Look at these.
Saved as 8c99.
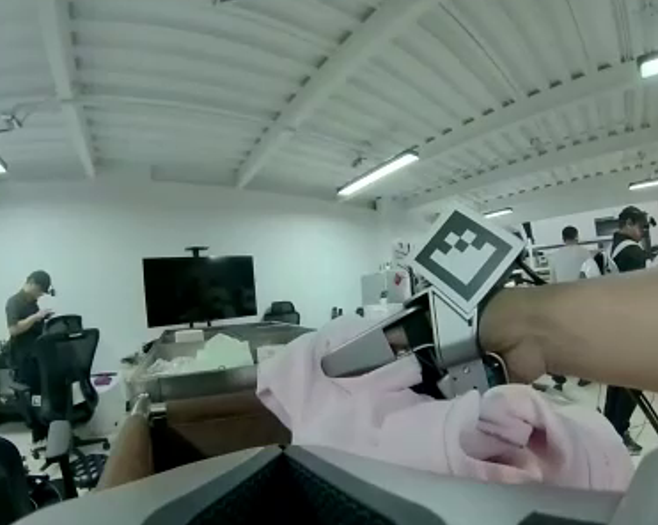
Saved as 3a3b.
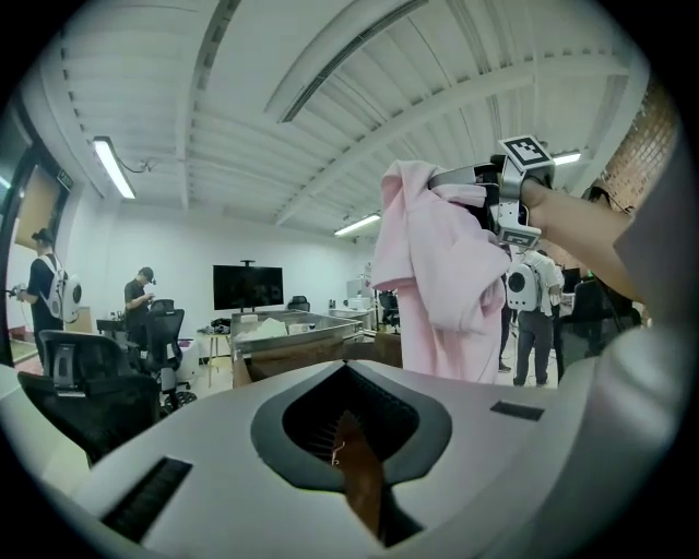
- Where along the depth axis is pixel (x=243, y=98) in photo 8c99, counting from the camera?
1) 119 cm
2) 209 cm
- 2) 209 cm
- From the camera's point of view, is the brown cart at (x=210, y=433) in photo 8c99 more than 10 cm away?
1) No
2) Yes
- 2) Yes
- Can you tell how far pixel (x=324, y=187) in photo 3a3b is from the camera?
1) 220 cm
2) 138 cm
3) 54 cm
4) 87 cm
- 1) 220 cm
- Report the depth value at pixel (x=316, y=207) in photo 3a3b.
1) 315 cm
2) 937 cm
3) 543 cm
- 1) 315 cm
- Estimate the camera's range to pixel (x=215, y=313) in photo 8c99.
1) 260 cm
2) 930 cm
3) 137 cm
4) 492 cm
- 1) 260 cm
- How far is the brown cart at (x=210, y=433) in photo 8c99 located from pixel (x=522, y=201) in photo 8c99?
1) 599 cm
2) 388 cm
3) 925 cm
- 1) 599 cm
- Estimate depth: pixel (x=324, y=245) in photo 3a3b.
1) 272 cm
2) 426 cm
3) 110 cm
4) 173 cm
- 2) 426 cm
